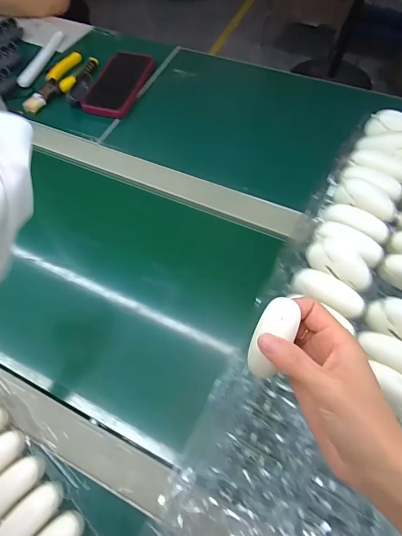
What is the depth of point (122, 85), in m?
0.607
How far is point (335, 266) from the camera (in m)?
0.354
